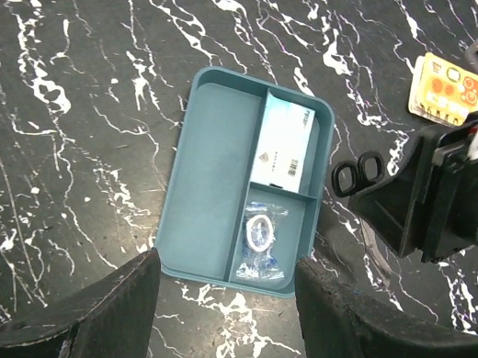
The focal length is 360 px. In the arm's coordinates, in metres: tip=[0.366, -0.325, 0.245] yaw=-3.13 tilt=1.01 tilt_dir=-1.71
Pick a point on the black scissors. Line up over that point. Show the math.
Black scissors: pixel (361, 181)
Going straight down, the gripper lands at: (177, 260)
Error right in the picture ≈ 0.161 m
Error up in the picture ≈ 0.073 m
Picture right, in the arm's axes = (cos(yaw), sin(yaw)) = (cos(-3.13), sin(-3.13)) = (-1.000, -0.012)
Picture up, in the arm's axes = (-sin(yaw), cos(yaw)) = (0.012, -1.000)
Move = error right · picture right + error up · picture up = 0.161 · (-1.000, -0.012) + 0.073 · (0.012, -1.000) = (-0.160, -0.075) m
New position = tip + move = (0.366, -0.325) + (-0.160, -0.075) = (0.206, -0.400) m
Distance to move = √((-0.160)² + (-0.075)²) = 0.177 m
Lined up before moving (within 0.02 m)? 0.177 ≥ 0.02, so no
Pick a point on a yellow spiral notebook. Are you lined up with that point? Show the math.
Yellow spiral notebook: pixel (448, 92)
Going straight down, the gripper lands at: (177, 260)
Error right in the picture ≈ 0.326 m
Error up in the picture ≈ 0.207 m
Picture right, in the arm's axes = (cos(yaw), sin(yaw)) = (cos(-3.13), sin(-3.13)) = (-1.000, -0.012)
Picture up, in the arm's axes = (-sin(yaw), cos(yaw)) = (0.012, -1.000)
Move = error right · picture right + error up · picture up = 0.326 · (-1.000, -0.012) + 0.207 · (0.012, -1.000) = (-0.324, -0.211) m
New position = tip + move = (0.366, -0.325) + (-0.324, -0.211) = (0.042, -0.536) m
Distance to move = √((-0.324)² + (-0.211)²) = 0.387 m
Lined up (within 0.02 m)? 0.387 ≥ 0.02, so no
